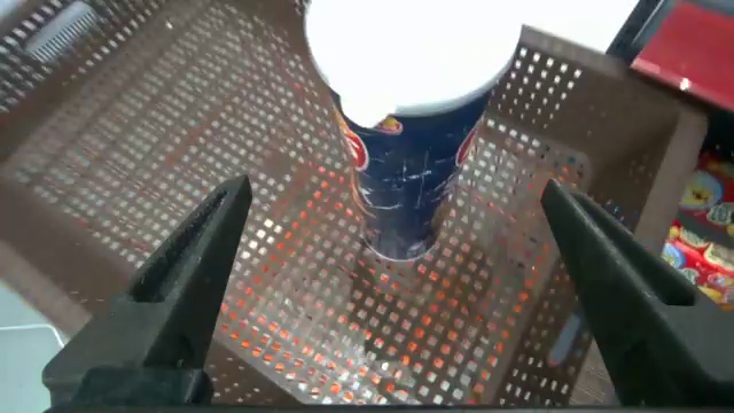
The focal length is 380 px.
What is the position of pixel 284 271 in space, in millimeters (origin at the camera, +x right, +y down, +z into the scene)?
(-69, 50, 319)

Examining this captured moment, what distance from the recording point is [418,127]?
143 millimetres

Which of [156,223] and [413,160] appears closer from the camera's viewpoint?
[413,160]

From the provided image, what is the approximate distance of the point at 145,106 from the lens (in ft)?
1.246

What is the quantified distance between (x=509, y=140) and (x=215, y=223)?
302 millimetres

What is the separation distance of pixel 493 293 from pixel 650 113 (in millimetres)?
176

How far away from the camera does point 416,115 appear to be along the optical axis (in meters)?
0.136

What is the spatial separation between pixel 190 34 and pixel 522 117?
0.351 meters

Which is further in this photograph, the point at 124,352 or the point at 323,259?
the point at 323,259

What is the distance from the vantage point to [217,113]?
37.1 centimetres

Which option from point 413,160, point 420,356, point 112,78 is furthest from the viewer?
point 112,78

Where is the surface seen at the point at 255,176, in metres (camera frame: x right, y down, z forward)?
(-0.102, -0.033, 0.347)

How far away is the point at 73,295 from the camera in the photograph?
23.6 centimetres

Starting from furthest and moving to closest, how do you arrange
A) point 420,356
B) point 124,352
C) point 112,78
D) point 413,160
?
point 112,78
point 420,356
point 413,160
point 124,352

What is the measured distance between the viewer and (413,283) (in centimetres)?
31.0

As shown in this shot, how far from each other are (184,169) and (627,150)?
385mm

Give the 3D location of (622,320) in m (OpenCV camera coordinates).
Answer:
(0.060, 0.026, 0.088)

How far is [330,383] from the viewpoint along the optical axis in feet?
0.931

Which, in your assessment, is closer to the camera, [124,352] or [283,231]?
[124,352]

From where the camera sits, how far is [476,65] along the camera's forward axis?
0.426ft

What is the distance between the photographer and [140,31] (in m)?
0.393

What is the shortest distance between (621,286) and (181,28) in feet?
1.524

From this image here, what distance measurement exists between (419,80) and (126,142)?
347mm
